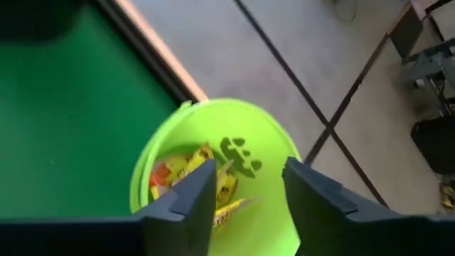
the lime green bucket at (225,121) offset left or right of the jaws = 1.7 centimeters to the left
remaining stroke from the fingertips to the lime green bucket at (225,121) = 11.5 centimeters
